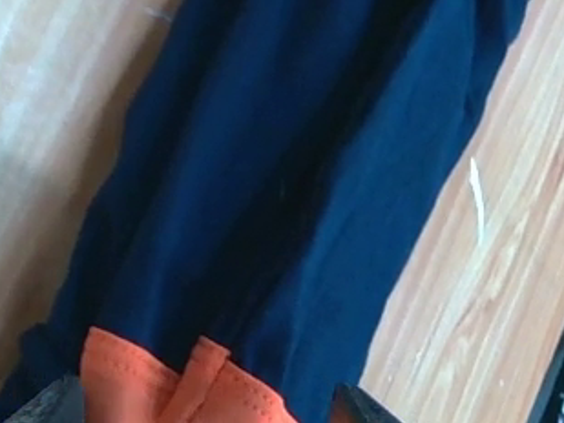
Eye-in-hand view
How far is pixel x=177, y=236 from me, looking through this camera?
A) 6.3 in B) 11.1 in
A
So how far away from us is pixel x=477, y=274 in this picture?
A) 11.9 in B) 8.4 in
A
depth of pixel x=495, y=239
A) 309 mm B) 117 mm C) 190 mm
A
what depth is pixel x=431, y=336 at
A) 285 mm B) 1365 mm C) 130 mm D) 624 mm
A
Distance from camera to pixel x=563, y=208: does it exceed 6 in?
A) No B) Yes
B
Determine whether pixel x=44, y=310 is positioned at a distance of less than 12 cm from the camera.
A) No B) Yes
A
